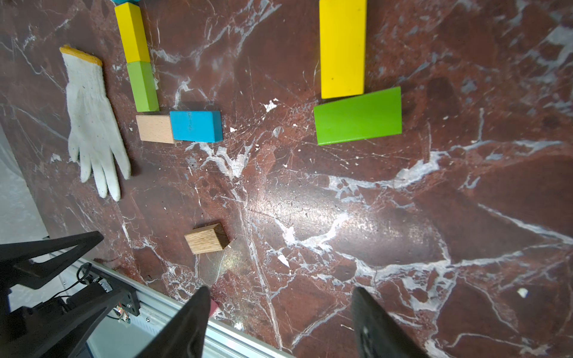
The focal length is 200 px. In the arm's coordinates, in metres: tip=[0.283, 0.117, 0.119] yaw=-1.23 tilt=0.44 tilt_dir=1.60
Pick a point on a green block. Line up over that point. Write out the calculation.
Green block: pixel (367, 116)
Where the gripper would land: (329, 199)
Offset right in the image ≈ 0.024 m
Offset up in the image ≈ 0.073 m
Image right, in the arm's axes = (cos(yaw), sin(yaw)) = (cos(-1.23), sin(-1.23)) = (0.334, -0.942)
Image up, in the arm's axes = (-sin(yaw), cos(yaw)) = (0.942, 0.334)
Move = offset right × image right + offset up × image up = 0.024 × (0.334, -0.942) + 0.073 × (0.942, 0.334) = (0.077, 0.002) m
Target = tip + move = (0.283, 0.117) + (0.077, 0.002) = (0.360, 0.119) m
Length of the move = √(0.077² + 0.002²) = 0.077 m
Already lined up (within 0.02 m)? 0.077 ≥ 0.02, so no
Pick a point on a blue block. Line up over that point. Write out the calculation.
Blue block: pixel (195, 126)
Where the gripper would land: (329, 199)
Offset right in the image ≈ -0.142 m
Offset up in the image ≈ 0.059 m
Image right, in the arm's axes = (cos(yaw), sin(yaw)) = (cos(-1.23), sin(-1.23)) = (0.334, -0.942)
Image up, in the arm's axes = (-sin(yaw), cos(yaw)) = (0.942, 0.334)
Move = offset right × image right + offset up × image up = -0.142 × (0.334, -0.942) + 0.059 × (0.942, 0.334) = (0.008, 0.153) m
Target = tip + move = (0.283, 0.117) + (0.008, 0.153) = (0.291, 0.270) m
Length of the move = √(0.008² + 0.153²) = 0.153 m
Already lined up (within 0.02 m)? 0.153 ≥ 0.02, so no
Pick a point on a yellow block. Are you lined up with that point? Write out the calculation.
Yellow block: pixel (343, 14)
Where the gripper would land: (329, 199)
Offset right in the image ≈ 0.001 m
Offset up in the image ≈ 0.133 m
Image right, in the arm's axes = (cos(yaw), sin(yaw)) = (cos(-1.23), sin(-1.23)) = (0.334, -0.942)
Image up, in the arm's axes = (-sin(yaw), cos(yaw)) = (0.942, 0.334)
Move = offset right × image right + offset up × image up = 0.001 × (0.334, -0.942) + 0.133 × (0.942, 0.334) = (0.126, 0.043) m
Target = tip + move = (0.283, 0.117) + (0.126, 0.043) = (0.409, 0.160) m
Length of the move = √(0.126² + 0.043²) = 0.133 m
Lined up (within 0.02 m)? 0.133 ≥ 0.02, so no
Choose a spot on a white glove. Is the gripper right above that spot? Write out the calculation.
White glove: pixel (94, 140)
Where the gripper would land: (329, 199)
Offset right in the image ≈ -0.364 m
Offset up in the image ≈ 0.028 m
Image right, in the arm's axes = (cos(yaw), sin(yaw)) = (cos(-1.23), sin(-1.23)) = (0.334, -0.942)
Image up, in the arm's axes = (-sin(yaw), cos(yaw)) = (0.942, 0.334)
Move = offset right × image right + offset up × image up = -0.364 × (0.334, -0.942) + 0.028 × (0.942, 0.334) = (-0.095, 0.352) m
Target = tip + move = (0.283, 0.117) + (-0.095, 0.352) = (0.188, 0.469) m
Length of the move = √((-0.095)² + 0.352²) = 0.365 m
Lined up (within 0.02 m)? 0.365 ≥ 0.02, so no
